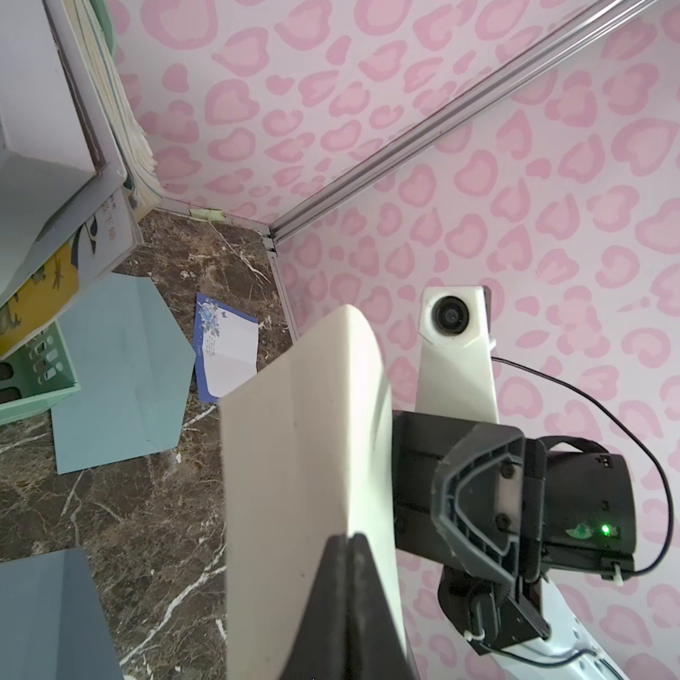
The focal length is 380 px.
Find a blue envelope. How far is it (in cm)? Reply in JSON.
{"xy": [132, 355], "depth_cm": 47.3}
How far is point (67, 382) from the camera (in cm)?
34.3
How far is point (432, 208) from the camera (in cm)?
68.7
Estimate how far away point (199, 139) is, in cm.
52.9
